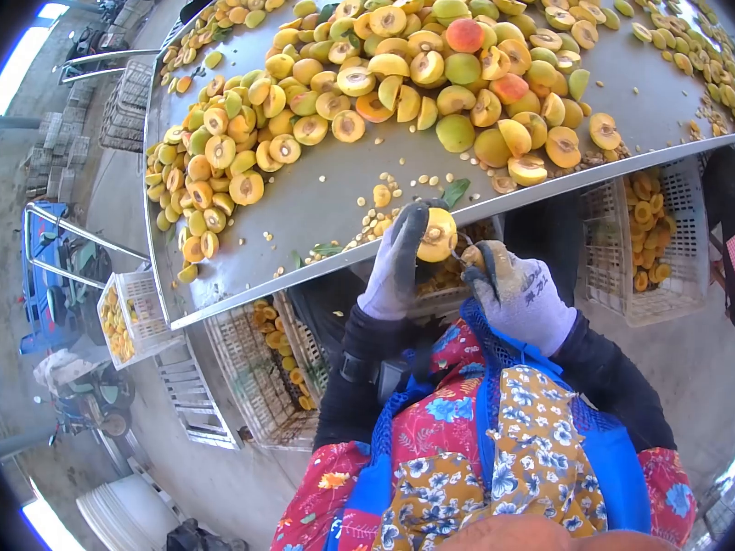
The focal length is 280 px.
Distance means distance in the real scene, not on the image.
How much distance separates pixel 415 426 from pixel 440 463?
78mm

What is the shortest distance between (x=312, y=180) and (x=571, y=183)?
43.8 cm

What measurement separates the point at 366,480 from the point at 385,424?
0.065m

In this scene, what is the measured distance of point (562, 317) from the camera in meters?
0.253

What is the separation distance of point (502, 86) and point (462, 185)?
0.591ft

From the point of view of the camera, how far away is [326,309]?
21.23 inches

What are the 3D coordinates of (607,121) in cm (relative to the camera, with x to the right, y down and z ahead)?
(40.2, -26.3, 28.8)

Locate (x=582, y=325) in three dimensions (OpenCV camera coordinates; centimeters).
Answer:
(23.7, 5.7, 24.2)

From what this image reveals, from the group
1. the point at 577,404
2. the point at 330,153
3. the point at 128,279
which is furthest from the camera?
the point at 128,279

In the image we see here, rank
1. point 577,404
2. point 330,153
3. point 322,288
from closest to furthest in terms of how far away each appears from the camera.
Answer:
point 577,404
point 330,153
point 322,288

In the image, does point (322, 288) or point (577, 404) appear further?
point (322, 288)

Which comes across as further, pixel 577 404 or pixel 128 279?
pixel 128 279

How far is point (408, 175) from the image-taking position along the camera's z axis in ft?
1.434

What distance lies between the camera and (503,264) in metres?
0.254

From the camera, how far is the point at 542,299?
248 mm

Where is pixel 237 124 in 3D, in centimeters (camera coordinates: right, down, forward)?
(-25.0, -28.3, 43.5)

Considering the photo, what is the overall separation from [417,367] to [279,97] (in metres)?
0.522

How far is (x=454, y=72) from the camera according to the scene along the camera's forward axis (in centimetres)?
33.4

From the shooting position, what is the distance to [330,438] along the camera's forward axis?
316 mm

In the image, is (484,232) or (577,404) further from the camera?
(484,232)

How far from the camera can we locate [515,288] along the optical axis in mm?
245

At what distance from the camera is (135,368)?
182.0 cm

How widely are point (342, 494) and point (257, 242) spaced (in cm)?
47.7
